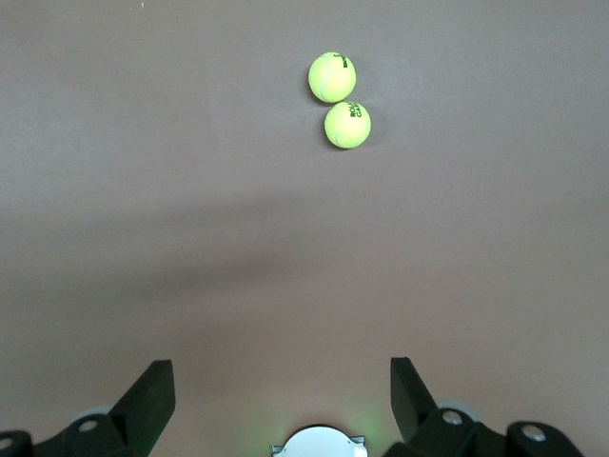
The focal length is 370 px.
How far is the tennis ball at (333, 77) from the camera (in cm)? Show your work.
Actual size ≈ 6.5 cm
Opposite edges: (308, 77), (355, 77)
Size in the image = 355 − 308 = 47 px
Depth = focal length × actual size ÷ size in the image = 370 × 6.5 ÷ 47 = 51.2 cm
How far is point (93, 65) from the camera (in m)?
0.55
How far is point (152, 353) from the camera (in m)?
0.66
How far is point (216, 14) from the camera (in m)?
0.54
